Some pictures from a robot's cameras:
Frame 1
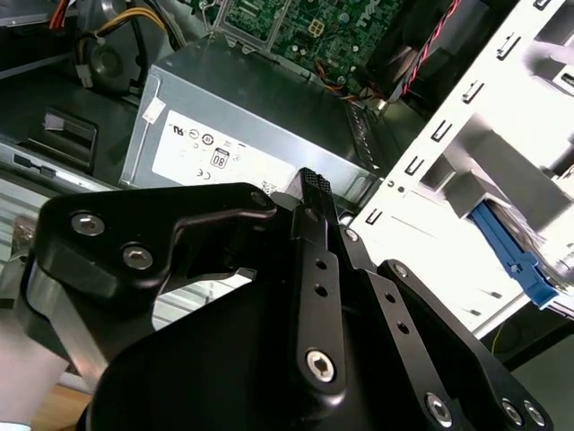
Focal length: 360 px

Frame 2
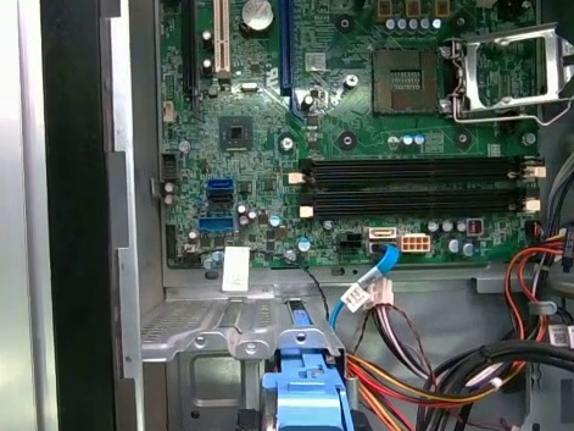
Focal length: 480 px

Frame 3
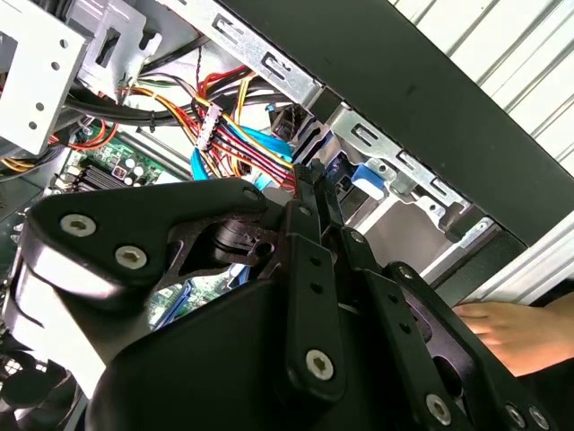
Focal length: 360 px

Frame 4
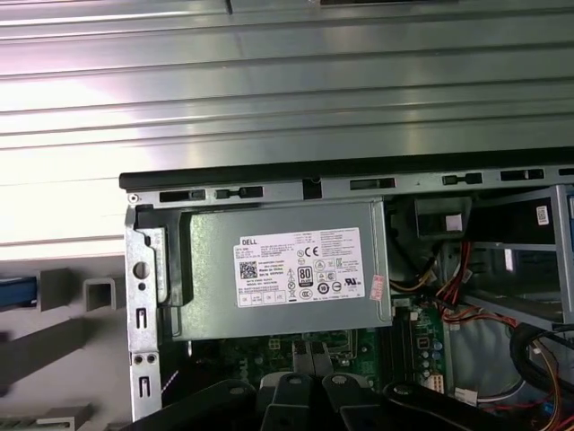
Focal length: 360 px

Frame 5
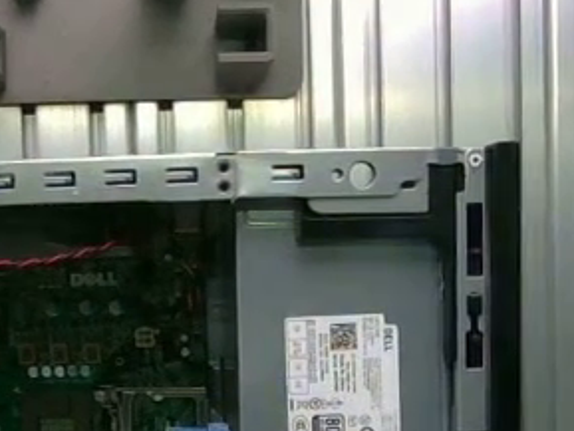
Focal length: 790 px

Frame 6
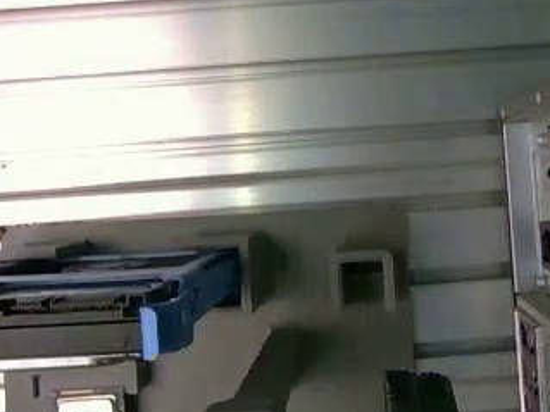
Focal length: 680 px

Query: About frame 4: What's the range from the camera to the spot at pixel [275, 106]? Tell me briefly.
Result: Approximately 382 mm.
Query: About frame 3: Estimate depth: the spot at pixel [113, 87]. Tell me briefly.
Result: The spot at pixel [113, 87] sits about 247 mm away.
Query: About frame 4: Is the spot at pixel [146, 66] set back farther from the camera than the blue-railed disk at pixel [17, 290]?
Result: yes
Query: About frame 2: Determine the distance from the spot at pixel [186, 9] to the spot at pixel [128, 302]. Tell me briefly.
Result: Estimated: 218 mm.
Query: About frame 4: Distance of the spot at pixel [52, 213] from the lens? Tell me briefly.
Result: Roughly 373 mm.
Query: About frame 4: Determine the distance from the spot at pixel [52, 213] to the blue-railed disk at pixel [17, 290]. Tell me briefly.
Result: Roughly 97 mm.
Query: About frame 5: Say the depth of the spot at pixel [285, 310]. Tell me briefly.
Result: I'd say 300 mm.
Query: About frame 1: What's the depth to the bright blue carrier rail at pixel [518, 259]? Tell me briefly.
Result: 284 mm.
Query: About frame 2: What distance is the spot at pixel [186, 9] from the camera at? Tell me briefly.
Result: I'd say 309 mm.
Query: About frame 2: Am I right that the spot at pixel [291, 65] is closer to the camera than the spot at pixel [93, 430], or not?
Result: no
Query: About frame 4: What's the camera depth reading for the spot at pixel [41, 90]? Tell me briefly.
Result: Around 380 mm.
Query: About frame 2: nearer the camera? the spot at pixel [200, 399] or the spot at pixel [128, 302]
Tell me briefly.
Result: The spot at pixel [128, 302] is closer to the camera.
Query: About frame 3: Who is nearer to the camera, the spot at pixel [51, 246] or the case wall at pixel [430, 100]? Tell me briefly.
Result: Looks like the spot at pixel [51, 246].
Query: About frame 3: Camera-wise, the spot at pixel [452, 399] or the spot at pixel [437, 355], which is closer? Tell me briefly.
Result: The spot at pixel [452, 399] is closest.
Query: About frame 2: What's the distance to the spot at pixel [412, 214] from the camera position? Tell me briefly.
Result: 314 mm from the camera.
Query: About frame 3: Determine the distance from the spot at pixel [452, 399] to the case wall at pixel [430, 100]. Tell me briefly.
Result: Straight line: 113 mm.
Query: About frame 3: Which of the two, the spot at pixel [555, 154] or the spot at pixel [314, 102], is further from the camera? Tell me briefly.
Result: The spot at pixel [555, 154] is farther.
